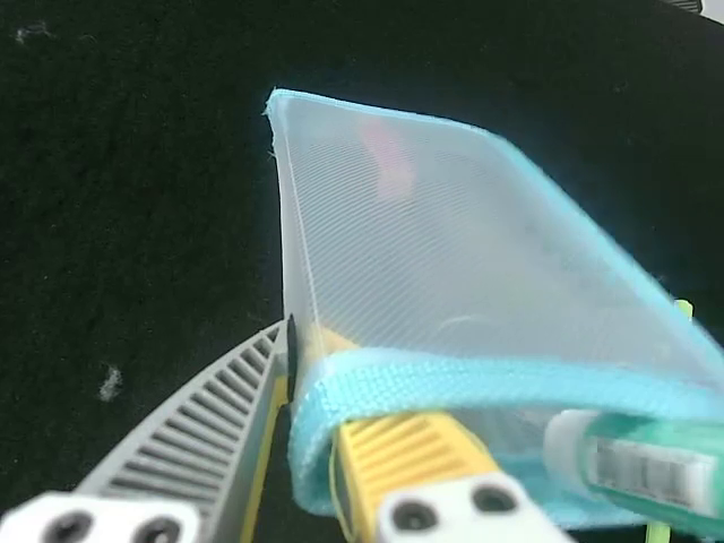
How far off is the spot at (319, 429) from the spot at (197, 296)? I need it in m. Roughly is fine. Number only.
0.15
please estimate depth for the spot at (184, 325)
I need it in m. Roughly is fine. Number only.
0.23
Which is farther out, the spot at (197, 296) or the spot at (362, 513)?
spot at (197, 296)
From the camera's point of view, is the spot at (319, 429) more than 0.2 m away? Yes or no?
no
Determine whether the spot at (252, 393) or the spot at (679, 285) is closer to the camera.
spot at (252, 393)
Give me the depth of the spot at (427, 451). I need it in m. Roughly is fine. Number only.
0.09
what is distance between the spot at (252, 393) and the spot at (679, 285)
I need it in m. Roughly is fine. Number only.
0.29
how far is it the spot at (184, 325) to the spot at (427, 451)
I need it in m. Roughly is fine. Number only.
0.16
